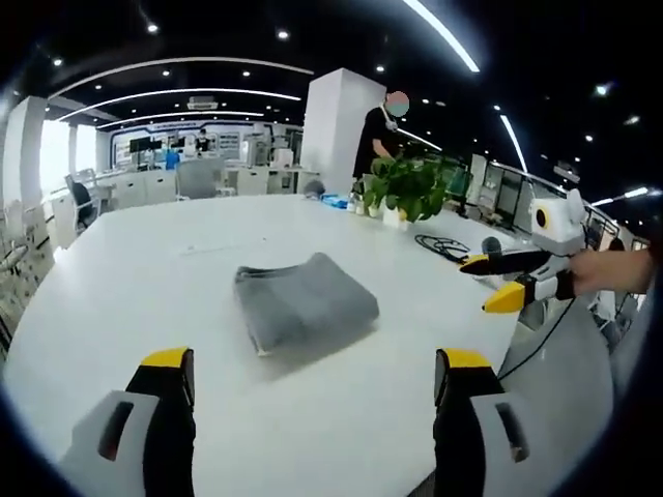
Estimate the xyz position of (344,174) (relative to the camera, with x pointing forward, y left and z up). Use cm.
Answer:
(334.7, -32.7, 123.9)

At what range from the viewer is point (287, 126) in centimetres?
585.3

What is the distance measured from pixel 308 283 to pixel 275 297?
67 mm

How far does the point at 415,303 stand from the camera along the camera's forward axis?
39.1 centimetres

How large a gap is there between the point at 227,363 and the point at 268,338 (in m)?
0.069

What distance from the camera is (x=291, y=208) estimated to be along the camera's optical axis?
2.987ft

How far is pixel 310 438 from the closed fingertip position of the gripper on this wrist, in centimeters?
13.5

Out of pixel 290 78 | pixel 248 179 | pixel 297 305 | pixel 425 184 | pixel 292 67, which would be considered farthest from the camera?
pixel 290 78

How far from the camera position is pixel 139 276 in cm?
32.7

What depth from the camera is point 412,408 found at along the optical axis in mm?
191

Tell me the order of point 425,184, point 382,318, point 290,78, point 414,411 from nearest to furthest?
point 414,411 < point 382,318 < point 425,184 < point 290,78

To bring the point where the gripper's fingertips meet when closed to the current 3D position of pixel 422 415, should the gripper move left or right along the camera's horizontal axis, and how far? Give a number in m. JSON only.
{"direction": "right", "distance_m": 0.115}

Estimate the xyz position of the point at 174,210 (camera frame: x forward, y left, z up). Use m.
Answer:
(0.740, 0.614, 0.170)

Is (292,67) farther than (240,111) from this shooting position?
No

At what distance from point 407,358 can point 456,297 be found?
0.245 metres

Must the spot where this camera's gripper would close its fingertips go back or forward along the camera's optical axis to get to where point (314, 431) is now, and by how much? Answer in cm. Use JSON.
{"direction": "forward", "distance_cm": 3.9}

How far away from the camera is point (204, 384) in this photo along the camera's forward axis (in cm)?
18.7

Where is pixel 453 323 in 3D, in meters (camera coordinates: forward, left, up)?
(0.341, -0.240, -0.133)

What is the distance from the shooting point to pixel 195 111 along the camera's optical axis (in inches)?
182.16

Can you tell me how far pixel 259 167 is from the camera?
2.607 m

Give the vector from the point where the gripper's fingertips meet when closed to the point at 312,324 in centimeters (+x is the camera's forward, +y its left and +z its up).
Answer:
(13.5, 1.2, -3.8)

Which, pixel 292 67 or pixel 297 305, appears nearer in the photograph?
pixel 297 305

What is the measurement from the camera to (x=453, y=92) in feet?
8.574

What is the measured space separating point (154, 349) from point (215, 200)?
2.820ft

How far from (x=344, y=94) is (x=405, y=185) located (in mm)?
3129

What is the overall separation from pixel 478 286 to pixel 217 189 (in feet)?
8.266

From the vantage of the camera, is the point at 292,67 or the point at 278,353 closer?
the point at 278,353
